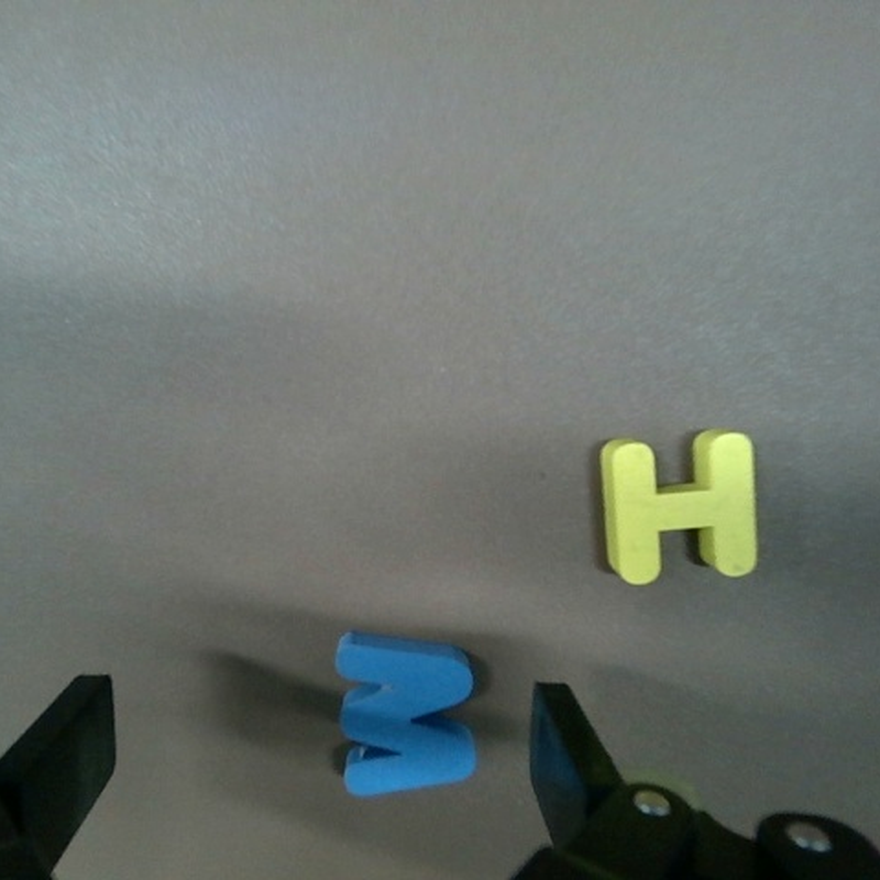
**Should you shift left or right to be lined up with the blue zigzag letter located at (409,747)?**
Right

